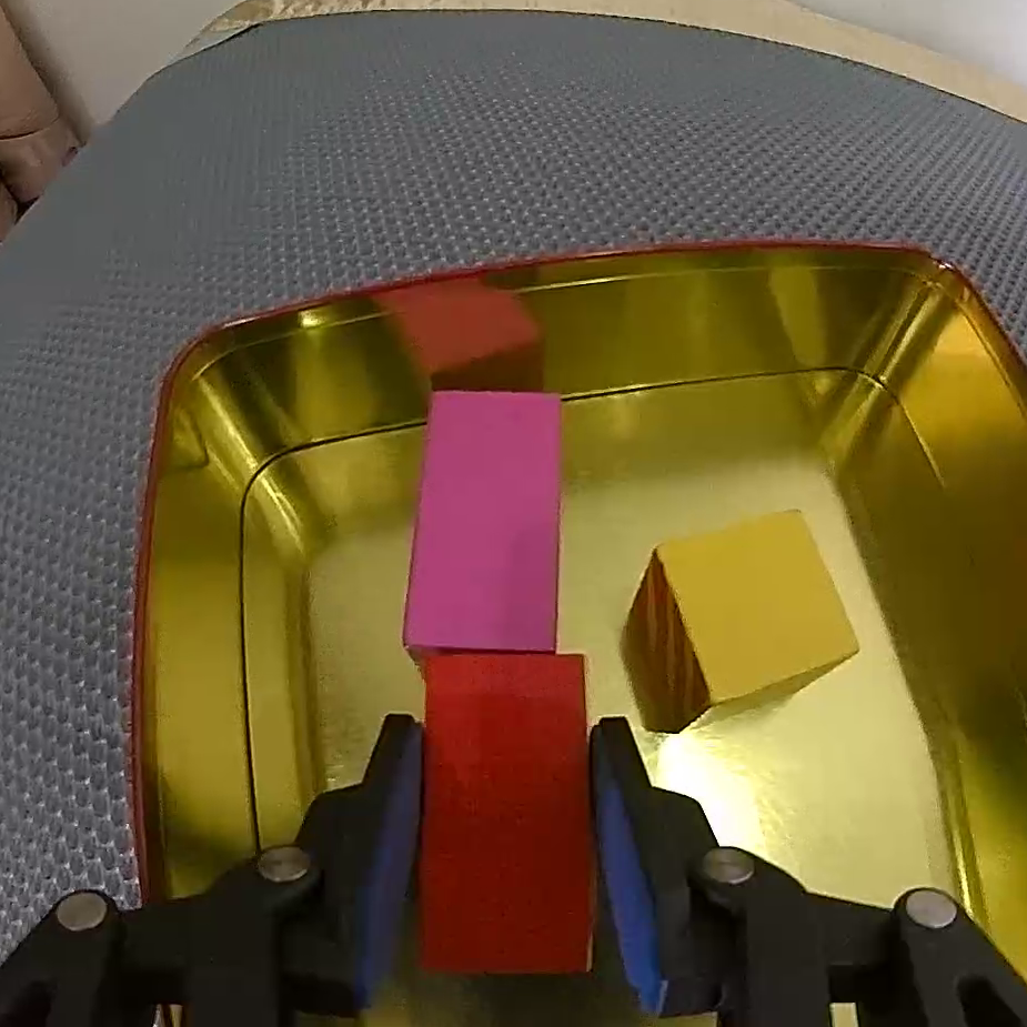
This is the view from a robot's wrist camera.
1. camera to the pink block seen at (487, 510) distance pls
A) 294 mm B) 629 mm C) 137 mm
C
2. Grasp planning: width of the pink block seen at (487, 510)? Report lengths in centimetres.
2.8 cm
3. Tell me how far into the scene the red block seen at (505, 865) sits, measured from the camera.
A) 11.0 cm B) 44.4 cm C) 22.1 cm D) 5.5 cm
A
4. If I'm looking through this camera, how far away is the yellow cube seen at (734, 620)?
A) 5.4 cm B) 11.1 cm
B
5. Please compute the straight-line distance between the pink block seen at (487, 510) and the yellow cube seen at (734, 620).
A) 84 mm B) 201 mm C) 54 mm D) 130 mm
C
